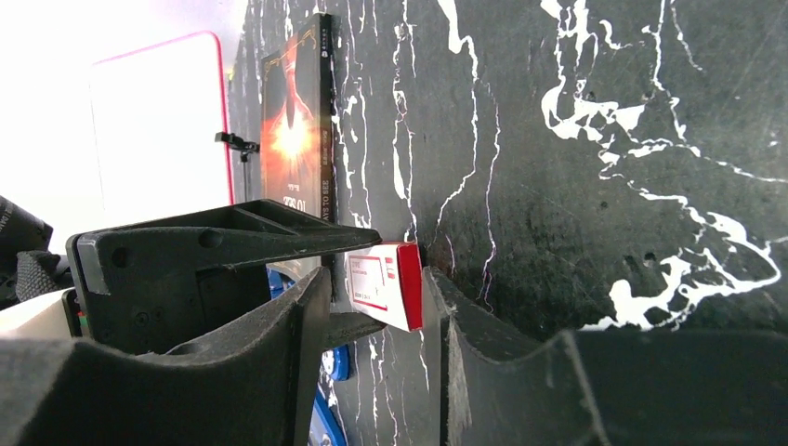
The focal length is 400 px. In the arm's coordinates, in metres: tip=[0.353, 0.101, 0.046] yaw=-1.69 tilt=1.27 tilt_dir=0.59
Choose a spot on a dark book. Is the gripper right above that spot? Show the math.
Dark book: pixel (297, 139)
Where the gripper would land: (453, 267)
Error right in the picture ≈ -0.202 m
Error up in the picture ≈ 0.080 m
Picture right, in the arm's axes = (cos(yaw), sin(yaw)) = (cos(-1.69), sin(-1.69)) = (-0.119, -0.993)
Picture up, in the arm's axes = (-sin(yaw), cos(yaw)) = (0.993, -0.119)
Move = error right × picture right + error up × picture up = -0.202 × (-0.119, -0.993) + 0.080 × (0.993, -0.119) = (0.103, 0.191) m
New position = tip + move = (0.353, 0.101) + (0.103, 0.191) = (0.456, 0.292) m
Distance to move = √(0.103² + 0.191²) = 0.217 m
Lined up (within 0.02 m)? 0.217 ≥ 0.02, so no
